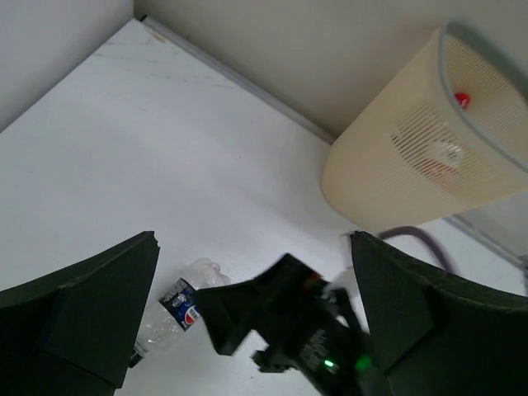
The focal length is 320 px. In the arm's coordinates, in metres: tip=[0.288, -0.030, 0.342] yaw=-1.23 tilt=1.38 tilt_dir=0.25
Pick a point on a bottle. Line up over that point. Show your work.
Bottle: pixel (173, 313)
Going straight down, the gripper lands at: (159, 317)
Error right in the image ≈ 0.015 m
Error up in the image ≈ 0.003 m
Image right, in the arm's axes = (cos(yaw), sin(yaw)) = (cos(-1.23), sin(-1.23)) = (0.334, -0.942)
Image up, in the arm's axes = (-sin(yaw), cos(yaw)) = (0.942, 0.334)
Move = error right × image right + error up × image up = 0.015 × (0.334, -0.942) + 0.003 × (0.942, 0.334) = (0.008, -0.013) m
Goal = tip + move = (0.288, -0.030) + (0.008, -0.013) = (0.296, -0.043) m
Length of the move = √(0.008² + (-0.013)²) = 0.015 m
Lined up already (within 0.02 m)? 0.015 < 0.02, so yes
